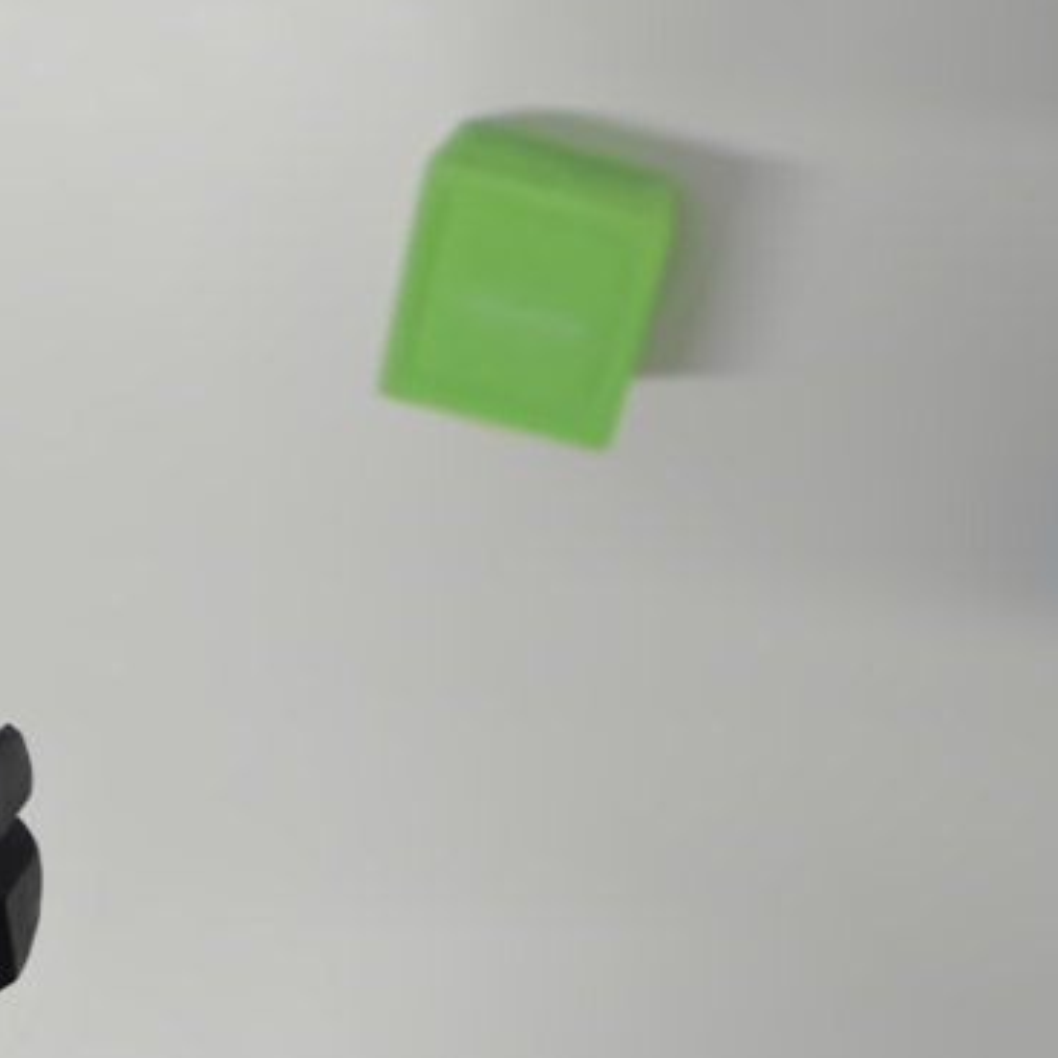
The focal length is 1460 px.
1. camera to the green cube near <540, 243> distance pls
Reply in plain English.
The estimated depth of the green cube near <540, 243> from the camera is 31.4 cm.
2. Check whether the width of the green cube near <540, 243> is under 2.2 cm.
no
